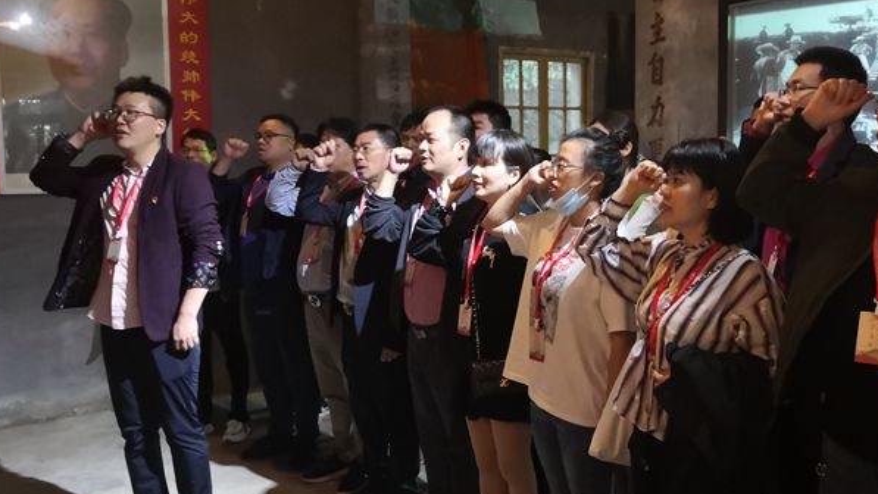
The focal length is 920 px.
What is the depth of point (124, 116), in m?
3.425
